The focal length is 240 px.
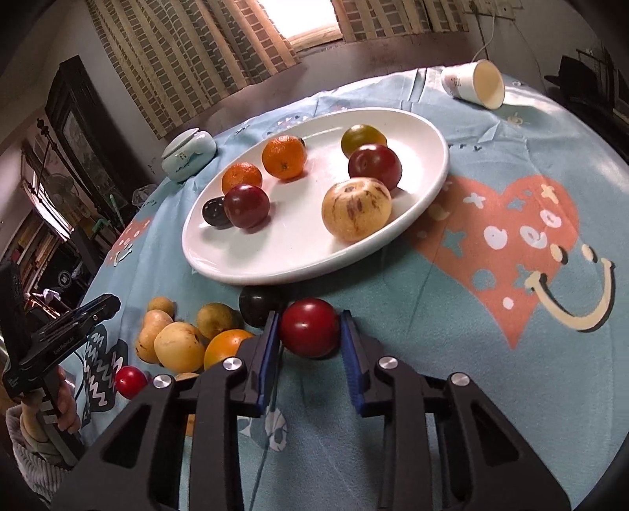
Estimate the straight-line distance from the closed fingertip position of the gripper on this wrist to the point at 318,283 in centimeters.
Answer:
3.2

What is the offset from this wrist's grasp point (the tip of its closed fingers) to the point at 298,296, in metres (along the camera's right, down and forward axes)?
(-0.009, -0.011, 0.025)

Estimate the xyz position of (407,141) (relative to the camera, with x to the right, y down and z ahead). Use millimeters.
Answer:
(93, -112, 202)

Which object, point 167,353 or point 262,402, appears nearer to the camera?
point 262,402

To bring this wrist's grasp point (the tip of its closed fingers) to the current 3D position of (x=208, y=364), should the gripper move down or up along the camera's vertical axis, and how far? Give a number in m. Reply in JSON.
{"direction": "down", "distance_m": 0.022}

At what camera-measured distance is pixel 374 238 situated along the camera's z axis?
11.7 centimetres

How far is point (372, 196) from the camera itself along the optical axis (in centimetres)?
13.2

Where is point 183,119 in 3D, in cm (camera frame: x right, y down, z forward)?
(-62.7, -67.7, 92.8)

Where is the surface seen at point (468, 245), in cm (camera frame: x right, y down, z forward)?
(9.6, -0.7, 12.6)

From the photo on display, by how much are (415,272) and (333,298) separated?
0.05 m

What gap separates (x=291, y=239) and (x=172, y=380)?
0.14 metres

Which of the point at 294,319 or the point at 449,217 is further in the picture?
the point at 449,217

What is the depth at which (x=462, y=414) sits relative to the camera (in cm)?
4.9

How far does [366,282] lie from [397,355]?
48mm

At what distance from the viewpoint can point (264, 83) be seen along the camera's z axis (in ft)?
2.79

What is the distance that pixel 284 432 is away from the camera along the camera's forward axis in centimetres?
10.1

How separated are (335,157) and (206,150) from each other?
352 mm

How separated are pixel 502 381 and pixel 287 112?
20.51 inches

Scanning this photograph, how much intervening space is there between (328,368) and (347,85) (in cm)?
54.4

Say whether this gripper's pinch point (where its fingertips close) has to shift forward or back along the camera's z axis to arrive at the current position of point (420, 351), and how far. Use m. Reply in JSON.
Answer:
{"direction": "back", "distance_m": 0.025}

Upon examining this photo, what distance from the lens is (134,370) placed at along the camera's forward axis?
14.7 centimetres

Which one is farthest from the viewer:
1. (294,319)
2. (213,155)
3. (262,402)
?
(213,155)

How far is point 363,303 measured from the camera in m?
0.13

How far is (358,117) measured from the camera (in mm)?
253

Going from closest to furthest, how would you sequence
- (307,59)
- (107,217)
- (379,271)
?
(379,271) < (307,59) < (107,217)

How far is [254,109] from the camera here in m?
0.96

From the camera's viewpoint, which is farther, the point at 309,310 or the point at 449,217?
the point at 449,217
